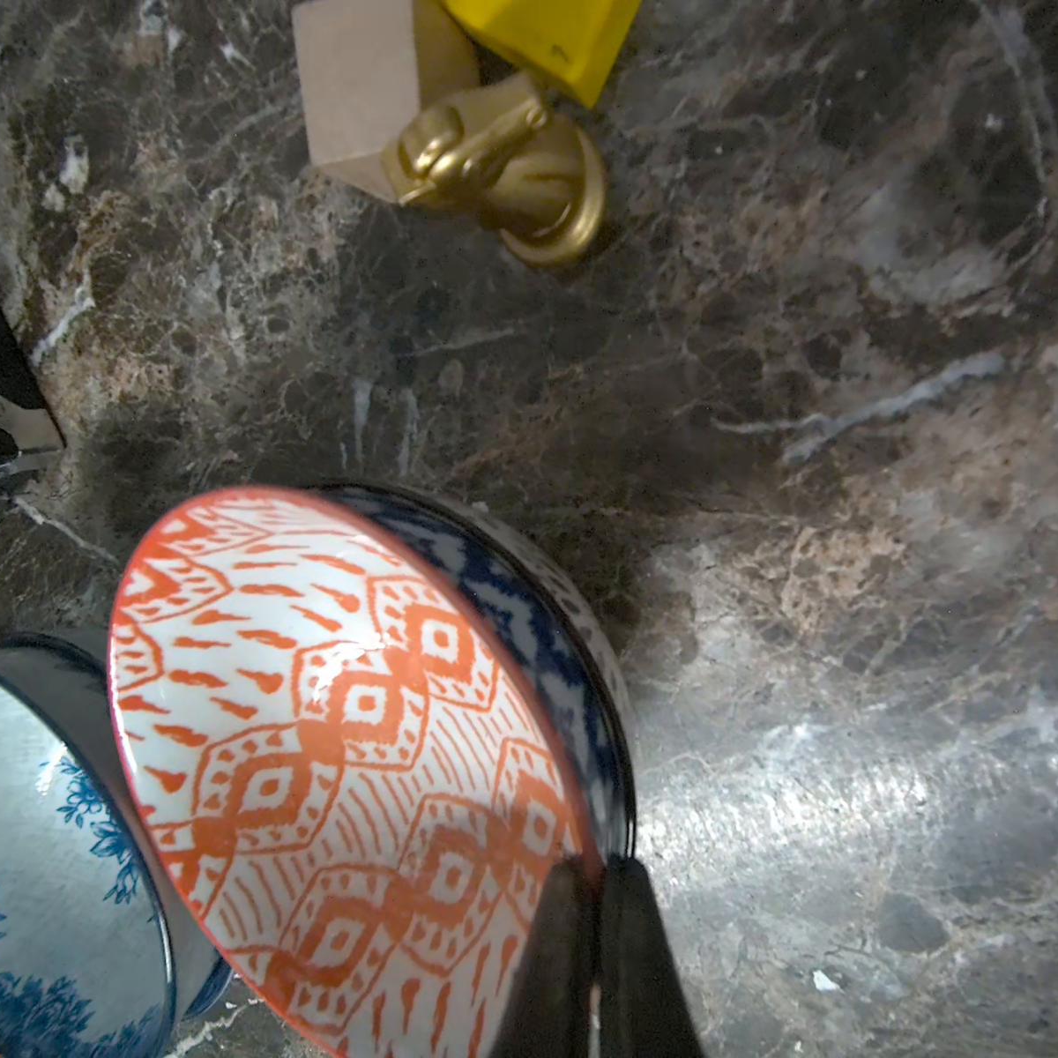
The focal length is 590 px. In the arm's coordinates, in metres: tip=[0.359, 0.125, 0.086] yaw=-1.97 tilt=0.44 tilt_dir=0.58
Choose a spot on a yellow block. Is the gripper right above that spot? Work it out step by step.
Yellow block: at (547, 36)
Where the gripper would land: (691, 683)
Error right in the picture ≈ -0.034 m
Error up in the picture ≈ 0.142 m
Picture right, in the arm's axes = (cos(yaw), sin(yaw)) = (cos(-1.97), sin(-1.97)) = (-0.389, -0.921)
Picture up, in the arm's axes = (-sin(yaw), cos(yaw)) = (0.921, -0.389)
Move = error right * picture right + error up * picture up = -0.034 * (-0.389, -0.921) + 0.142 * (0.921, -0.389) = (0.144, -0.024) m
Goal = tip + move = (0.359, 0.125) + (0.144, -0.024) = (0.503, 0.101) m
Length of the move = sqrt(0.144^2 + (-0.024)^2) = 0.146 m
Lined up (within 0.02 m)? 0.146 >= 0.02, so no
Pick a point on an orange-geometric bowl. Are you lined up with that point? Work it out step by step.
Orange-geometric bowl: at (338, 733)
Where the gripper would land: (691, 683)
Error right in the picture ≈ -0.079 m
Error up in the picture ≈ -0.006 m
Picture right, in the arm's axes = (cos(yaw), sin(yaw)) = (cos(-1.97), sin(-1.97)) = (-0.389, -0.921)
Picture up, in the arm's axes = (-sin(yaw), cos(yaw)) = (0.921, -0.389)
Move = error right * picture right + error up * picture up = -0.079 * (-0.389, -0.921) + (-0.006) * (0.921, -0.389) = (0.025, 0.075) m
Goal = tip + move = (0.359, 0.125) + (0.025, 0.075) = (0.384, 0.200) m
Length of the move = sqrt(0.025^2 + 0.075^2) = 0.079 m
Lined up (within 0.02 m)? 0.079 >= 0.02, so no
